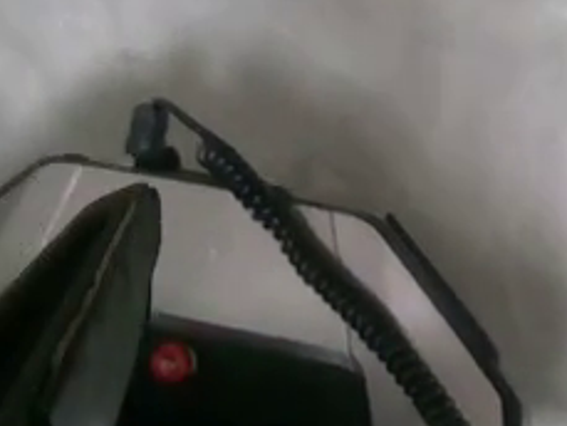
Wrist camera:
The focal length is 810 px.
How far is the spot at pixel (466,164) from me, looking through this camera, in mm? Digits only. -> 735
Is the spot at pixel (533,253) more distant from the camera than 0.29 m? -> yes
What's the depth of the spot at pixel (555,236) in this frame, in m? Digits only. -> 0.707
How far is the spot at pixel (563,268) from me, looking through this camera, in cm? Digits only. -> 70.6
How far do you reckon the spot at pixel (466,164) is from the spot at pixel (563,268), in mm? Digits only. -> 130
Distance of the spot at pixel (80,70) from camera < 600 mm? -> no
